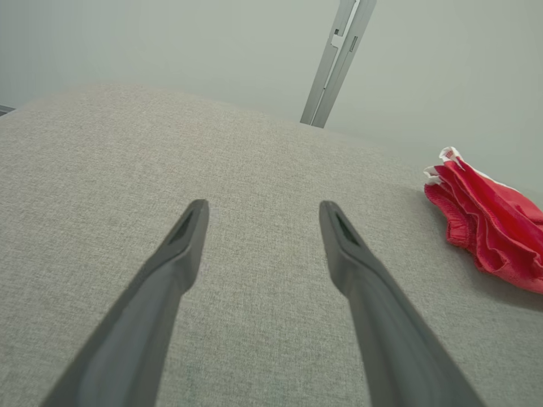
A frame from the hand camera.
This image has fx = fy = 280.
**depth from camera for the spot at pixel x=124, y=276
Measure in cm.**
18.3 centimetres

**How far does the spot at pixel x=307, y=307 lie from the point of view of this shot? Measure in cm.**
20.4 centimetres

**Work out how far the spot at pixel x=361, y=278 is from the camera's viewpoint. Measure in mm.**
76 millimetres

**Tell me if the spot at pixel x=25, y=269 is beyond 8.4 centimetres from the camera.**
yes

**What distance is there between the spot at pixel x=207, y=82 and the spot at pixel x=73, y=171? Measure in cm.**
59.0 centimetres

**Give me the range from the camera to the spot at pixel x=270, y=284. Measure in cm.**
20.8 centimetres

